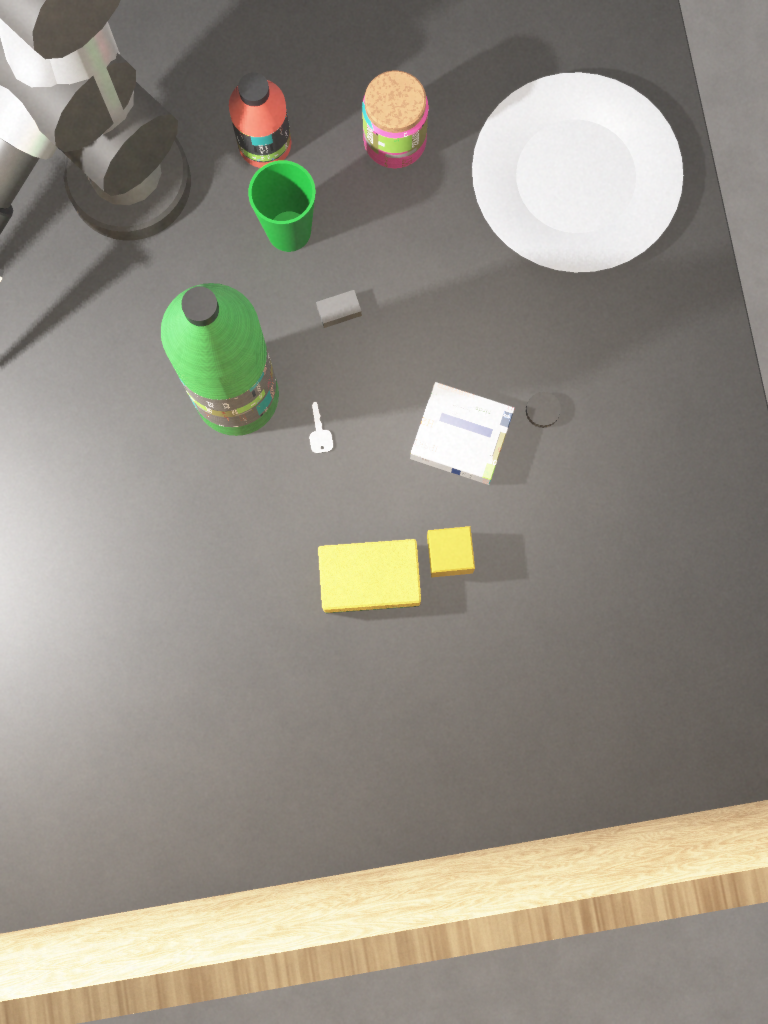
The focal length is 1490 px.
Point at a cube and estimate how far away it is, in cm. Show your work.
Pixel: (450, 551)
Edge pixels: (448, 528), (453, 574)
Size in pixels = sqrt((453 - 448)**2 + (574 - 528)**2) = 46 px
True size ~ 4.6 cm
Distance = focal length * true size / size in pixels = 1490 * 4.6 / 46 = 149.0 cm
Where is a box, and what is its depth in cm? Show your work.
Pixel: (462, 433)
Edge pixels: (422, 419), (501, 446)
Size in pixels = sqrt((501 - 422)**2 + (446 - 419)**2) = 83 px
True size ~ 8.5 cm
Distance = focal length * true size / size in pixels = 1490 * 8.5 / 83 = 152.6 cm
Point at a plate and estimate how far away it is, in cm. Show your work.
Pixel: (577, 172)
Edge pixels: (473, 172), (682, 172)
Size in pixels = 682 - 473 = 209 px
True size ~ 22.1 cm
Distance = focal length * true size / size in pixels = 1490 * 22.1 / 209 = 157.6 cm
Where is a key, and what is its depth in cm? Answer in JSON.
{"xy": [320, 435], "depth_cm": 154.3}
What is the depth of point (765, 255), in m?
2.497
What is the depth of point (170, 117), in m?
1.416
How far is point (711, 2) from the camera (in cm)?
257.4
